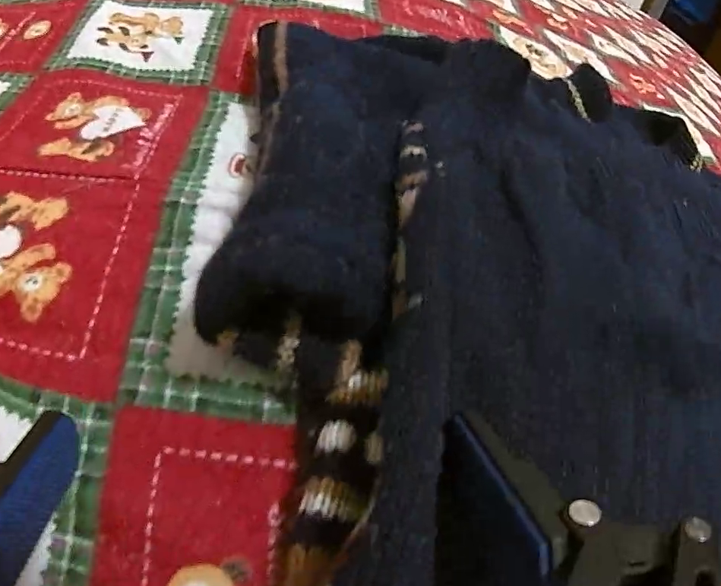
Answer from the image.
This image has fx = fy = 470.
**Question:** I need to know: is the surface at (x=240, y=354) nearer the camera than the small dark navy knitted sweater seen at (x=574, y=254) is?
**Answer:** Yes.

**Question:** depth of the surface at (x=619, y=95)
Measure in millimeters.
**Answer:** 378

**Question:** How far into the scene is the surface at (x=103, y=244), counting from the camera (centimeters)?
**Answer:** 12.9

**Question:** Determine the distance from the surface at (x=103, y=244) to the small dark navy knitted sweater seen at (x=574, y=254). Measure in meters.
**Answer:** 0.164

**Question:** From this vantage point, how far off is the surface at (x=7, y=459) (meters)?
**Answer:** 0.069

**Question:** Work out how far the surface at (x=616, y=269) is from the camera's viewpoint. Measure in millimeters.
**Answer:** 169

